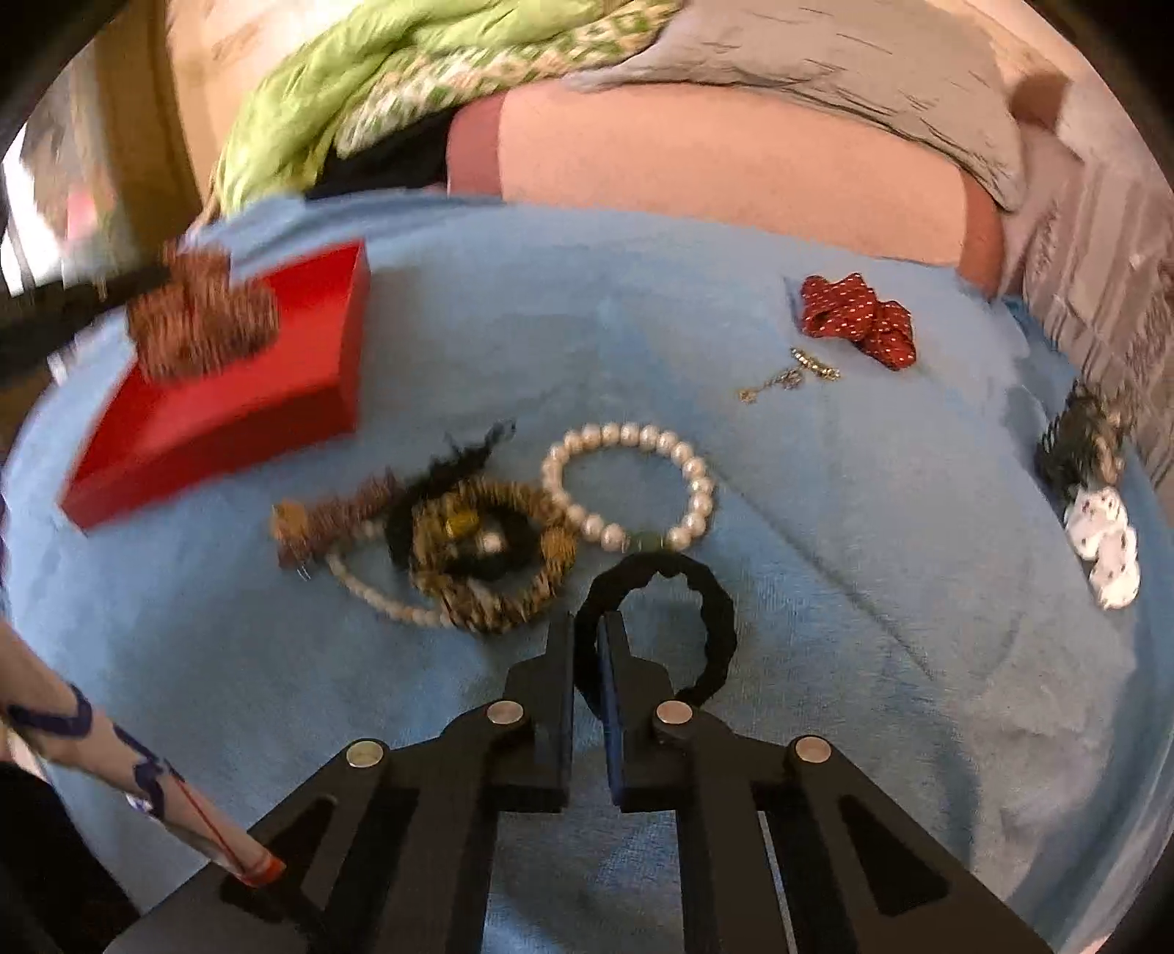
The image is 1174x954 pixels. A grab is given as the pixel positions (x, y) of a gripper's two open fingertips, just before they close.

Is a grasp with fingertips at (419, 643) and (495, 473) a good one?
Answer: Yes

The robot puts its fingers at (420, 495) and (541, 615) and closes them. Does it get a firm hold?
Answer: No

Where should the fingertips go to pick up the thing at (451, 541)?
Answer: [[425, 636], [514, 476]]

